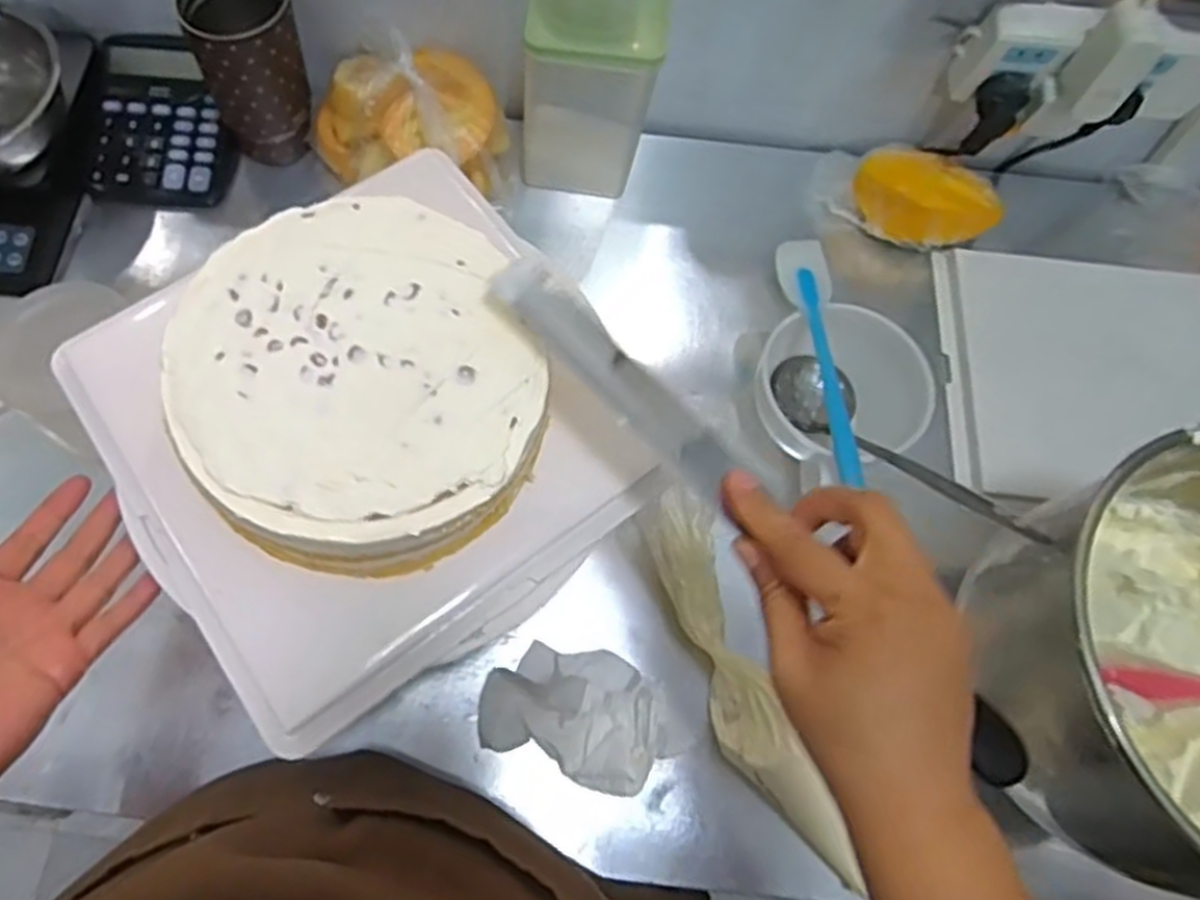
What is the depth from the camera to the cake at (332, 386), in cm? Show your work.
Edge pixels: (160, 386), (549, 386)
True size across the line of sight ≈ 20.7 cm
Apparent size = 549 - 160 = 389 px
Focal length ≈ 810 px
Depth = focal length * true size / apparent size = 810 * 20.7 / 389 = 43.1 cm
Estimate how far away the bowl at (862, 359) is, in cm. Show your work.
Edge pixels: (754, 383), (935, 384)
True size across the line of sight ≈ 13.4 cm
Apparent size = sqrt((935 - 754)^2 + (384 - 383)^2) = 181 px
Depth = focal length * true size / apparent size = 810 * 13.4 / 181 = 60.0 cm
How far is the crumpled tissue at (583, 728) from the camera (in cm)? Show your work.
Edge pixels: (488, 672), (685, 749)
True size across the line of sight ≈ 13.6 cm
Apparent size = sqrt((685 - 488)^2 + (749 - 672)^2) = 212 px
Depth = focal length * true size / apparent size = 810 * 13.6 / 212 = 52.0 cm
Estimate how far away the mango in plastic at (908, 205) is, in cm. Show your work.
Edge pixels: (813, 178), (1000, 220)
True size across the line of sight ≈ 16.4 cm
Apparent size = sqrt((1000 - 813)^2 + (220 - 178)^2) = 192 px
Depth = focal length * true size / apparent size = 810 * 16.4 / 192 = 69.2 cm
